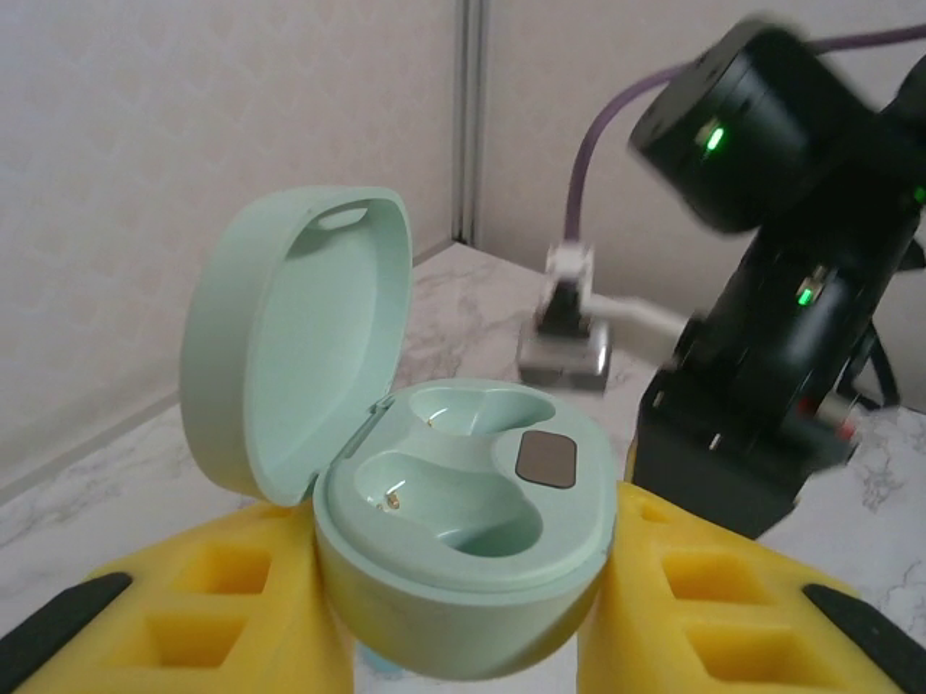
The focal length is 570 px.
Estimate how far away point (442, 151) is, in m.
0.844
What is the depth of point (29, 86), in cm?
41.0
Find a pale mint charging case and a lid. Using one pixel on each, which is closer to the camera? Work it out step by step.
Pale mint charging case: at (460, 564), depth ≈ 5.9 cm
Lid: at (297, 317), depth ≈ 8.1 cm
Depths: 5.9 < 8.1
Answer: pale mint charging case
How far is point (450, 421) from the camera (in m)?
0.097
